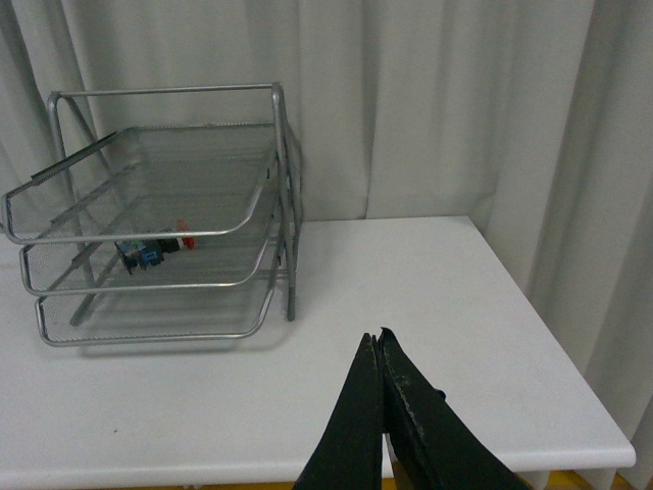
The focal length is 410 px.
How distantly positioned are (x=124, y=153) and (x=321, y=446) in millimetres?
711

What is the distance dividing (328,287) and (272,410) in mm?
211

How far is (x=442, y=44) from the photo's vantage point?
0.602 metres

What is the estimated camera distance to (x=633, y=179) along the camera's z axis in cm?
59.3

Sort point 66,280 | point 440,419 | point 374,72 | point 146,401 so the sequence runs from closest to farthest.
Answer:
point 440,419 < point 146,401 < point 66,280 < point 374,72

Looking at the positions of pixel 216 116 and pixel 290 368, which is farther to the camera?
pixel 216 116

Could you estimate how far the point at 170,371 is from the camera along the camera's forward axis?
453 mm

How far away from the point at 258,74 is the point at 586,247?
599mm

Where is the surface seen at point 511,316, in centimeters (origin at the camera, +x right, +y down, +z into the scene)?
(23.2, 8.4, 50.8)

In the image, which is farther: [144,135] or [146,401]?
[144,135]

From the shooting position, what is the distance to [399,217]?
0.741 meters

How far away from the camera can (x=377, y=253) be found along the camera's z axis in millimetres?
644

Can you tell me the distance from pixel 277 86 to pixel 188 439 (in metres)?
0.409

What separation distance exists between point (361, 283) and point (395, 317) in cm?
8.4

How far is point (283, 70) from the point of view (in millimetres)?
599

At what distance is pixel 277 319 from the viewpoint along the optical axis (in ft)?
1.713

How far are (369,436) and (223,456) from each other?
0.350 meters

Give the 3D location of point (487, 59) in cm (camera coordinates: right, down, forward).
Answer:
(24.4, -28.9, 61.3)

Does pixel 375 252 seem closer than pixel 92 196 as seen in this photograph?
No

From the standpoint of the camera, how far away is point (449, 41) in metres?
0.599

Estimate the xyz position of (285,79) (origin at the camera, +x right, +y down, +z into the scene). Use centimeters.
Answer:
(-6.3, -25.6, 60.6)

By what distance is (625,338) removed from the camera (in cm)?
70.9

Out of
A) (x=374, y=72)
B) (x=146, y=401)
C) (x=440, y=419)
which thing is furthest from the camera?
(x=374, y=72)
